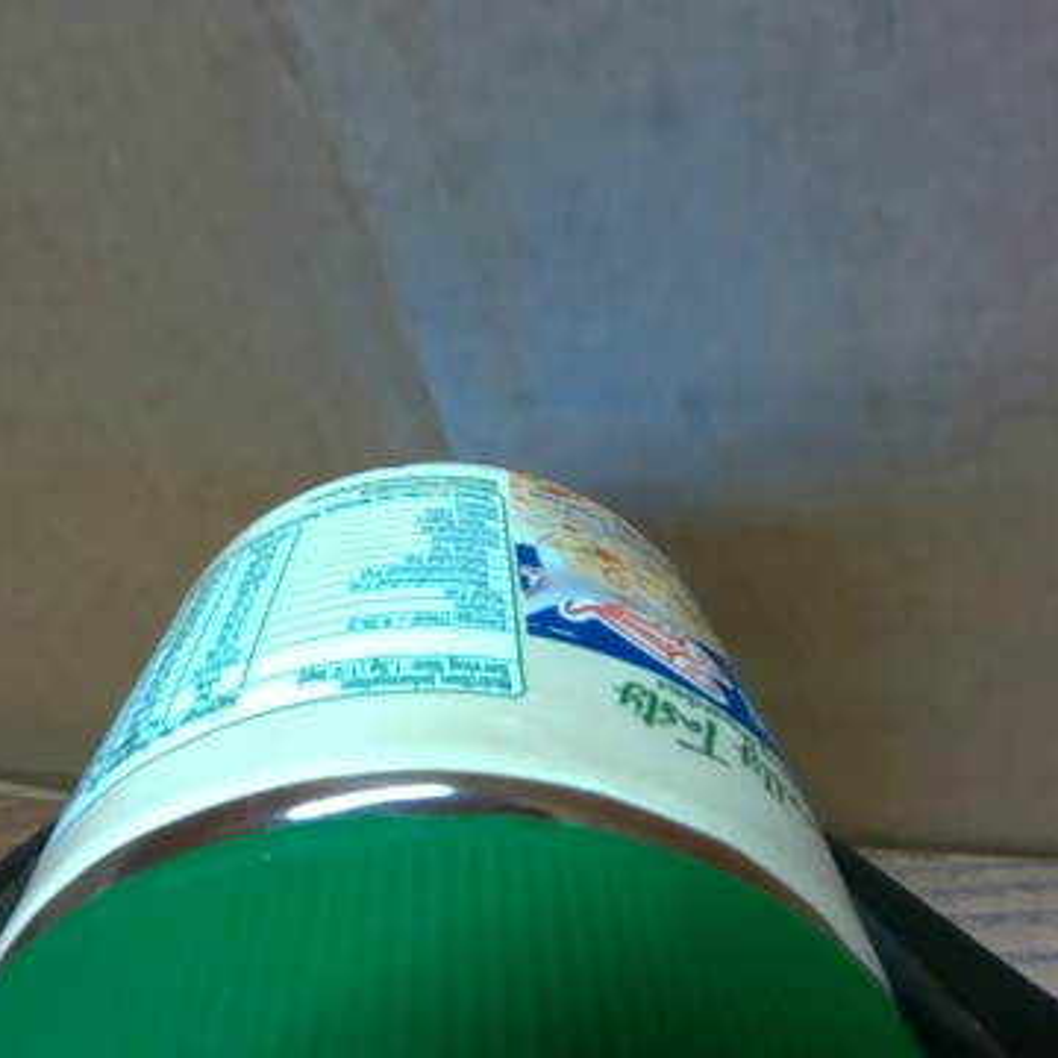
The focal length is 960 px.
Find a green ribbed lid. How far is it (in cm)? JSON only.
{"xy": [371, 936], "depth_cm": 5.2}
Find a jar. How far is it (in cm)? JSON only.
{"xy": [436, 836], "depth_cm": 5.7}
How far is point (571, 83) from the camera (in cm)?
12.7
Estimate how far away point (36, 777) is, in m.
0.345
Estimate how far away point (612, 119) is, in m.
0.129
